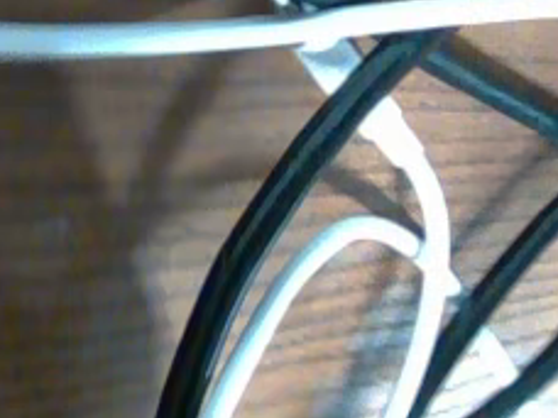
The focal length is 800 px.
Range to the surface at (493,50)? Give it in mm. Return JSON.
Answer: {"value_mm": 121}
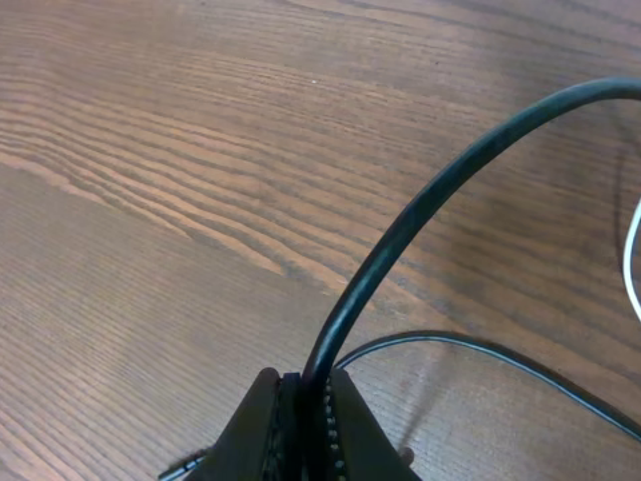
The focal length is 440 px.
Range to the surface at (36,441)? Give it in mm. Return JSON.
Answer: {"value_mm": 284}
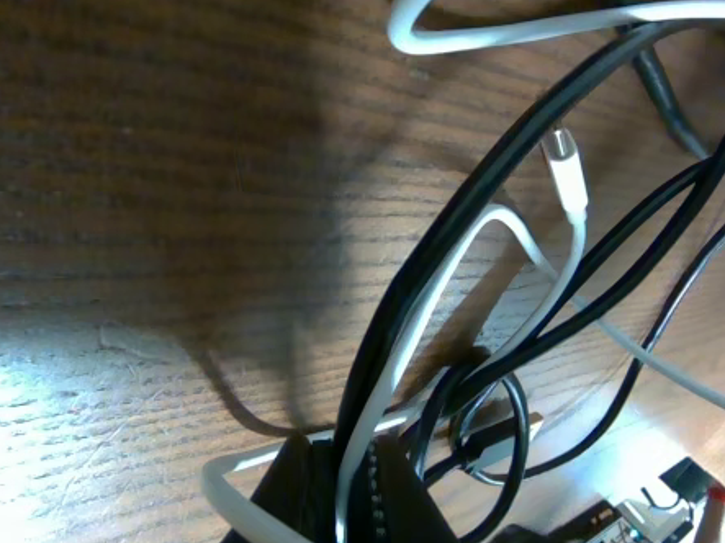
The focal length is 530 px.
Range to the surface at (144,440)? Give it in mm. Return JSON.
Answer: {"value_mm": 95}
